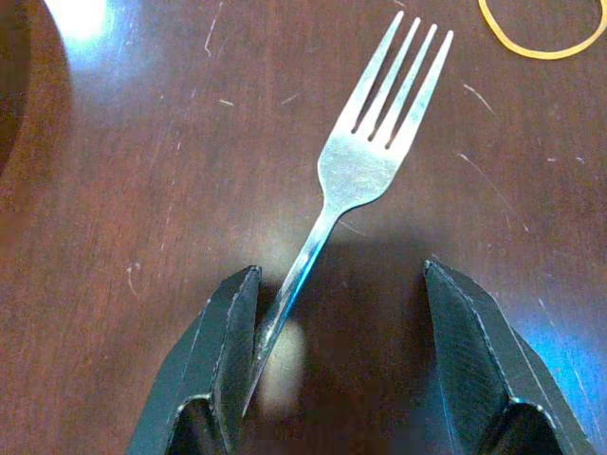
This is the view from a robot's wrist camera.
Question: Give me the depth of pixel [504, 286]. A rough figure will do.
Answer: About 109 mm

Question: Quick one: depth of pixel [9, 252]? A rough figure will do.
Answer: About 109 mm

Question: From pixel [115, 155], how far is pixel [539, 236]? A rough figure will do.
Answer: About 129 mm

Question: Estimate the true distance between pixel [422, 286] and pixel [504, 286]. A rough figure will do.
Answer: About 23 mm

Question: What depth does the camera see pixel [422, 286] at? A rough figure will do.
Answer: About 110 mm

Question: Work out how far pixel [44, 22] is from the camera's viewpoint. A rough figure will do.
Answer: About 124 mm

